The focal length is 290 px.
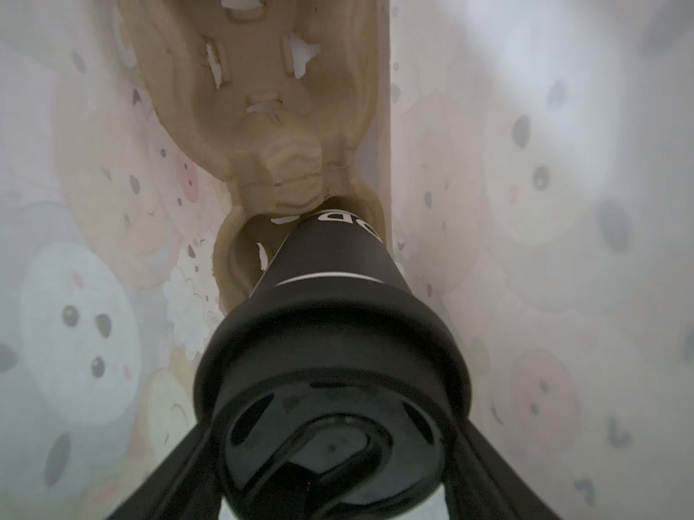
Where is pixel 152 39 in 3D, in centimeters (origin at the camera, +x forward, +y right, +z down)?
(9.9, -6.9, -7.3)

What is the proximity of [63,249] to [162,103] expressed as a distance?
0.061 meters

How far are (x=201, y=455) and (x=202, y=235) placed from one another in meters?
0.114

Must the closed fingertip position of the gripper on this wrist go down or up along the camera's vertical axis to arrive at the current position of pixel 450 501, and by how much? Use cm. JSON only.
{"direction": "down", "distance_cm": 1.8}

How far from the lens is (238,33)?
0.125m

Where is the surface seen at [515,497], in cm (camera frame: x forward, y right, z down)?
(6.7, 3.7, 4.9)

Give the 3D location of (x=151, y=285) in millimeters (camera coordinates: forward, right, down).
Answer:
(110, -76, 9)

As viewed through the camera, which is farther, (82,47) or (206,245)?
(206,245)

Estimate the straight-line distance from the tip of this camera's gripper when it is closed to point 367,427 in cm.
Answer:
3.2

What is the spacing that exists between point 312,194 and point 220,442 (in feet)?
0.326

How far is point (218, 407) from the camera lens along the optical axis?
0.209ft

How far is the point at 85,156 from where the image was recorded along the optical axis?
85 mm

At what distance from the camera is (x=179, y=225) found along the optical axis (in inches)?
5.32

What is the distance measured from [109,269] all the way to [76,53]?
62 millimetres

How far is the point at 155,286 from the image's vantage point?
0.369ft

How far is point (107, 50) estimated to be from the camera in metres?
0.096

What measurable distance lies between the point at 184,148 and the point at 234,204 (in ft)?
0.094

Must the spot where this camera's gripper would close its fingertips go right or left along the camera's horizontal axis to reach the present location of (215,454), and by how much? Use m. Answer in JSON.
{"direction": "left", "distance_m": 0.027}

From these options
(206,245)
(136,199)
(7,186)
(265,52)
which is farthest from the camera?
(206,245)

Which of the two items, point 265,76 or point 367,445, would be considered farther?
point 265,76

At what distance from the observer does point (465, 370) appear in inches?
3.07

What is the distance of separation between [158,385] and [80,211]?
65 mm

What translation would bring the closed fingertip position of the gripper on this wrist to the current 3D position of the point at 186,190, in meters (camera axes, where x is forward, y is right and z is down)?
(0.048, -0.076, -0.081)

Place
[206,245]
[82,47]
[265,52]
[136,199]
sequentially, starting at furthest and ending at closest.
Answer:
[206,245], [265,52], [136,199], [82,47]

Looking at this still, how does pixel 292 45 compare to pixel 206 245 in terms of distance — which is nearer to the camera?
pixel 292 45

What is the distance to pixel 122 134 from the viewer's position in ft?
0.332

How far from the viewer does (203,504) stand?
0.066 m
